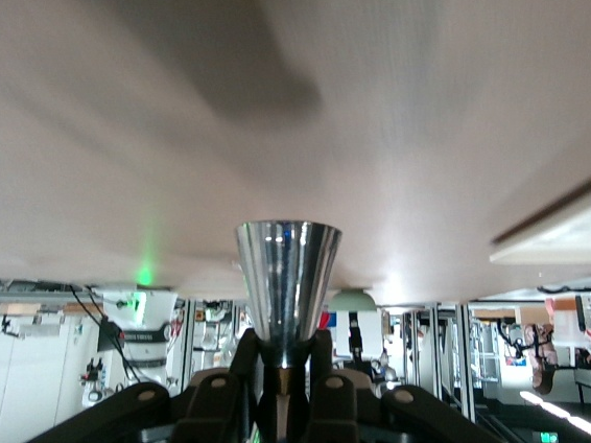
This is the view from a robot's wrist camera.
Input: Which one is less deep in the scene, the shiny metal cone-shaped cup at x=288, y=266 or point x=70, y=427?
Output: Point x=70, y=427
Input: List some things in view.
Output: Metal cup, black gripper, tabletop, robot arm, metal posts
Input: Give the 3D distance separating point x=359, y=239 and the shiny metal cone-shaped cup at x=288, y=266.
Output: 0.250 meters
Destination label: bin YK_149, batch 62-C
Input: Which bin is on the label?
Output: The label gives bin YK_149.
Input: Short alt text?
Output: Gripper holding a shiny metal cup
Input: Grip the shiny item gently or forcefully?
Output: Gently
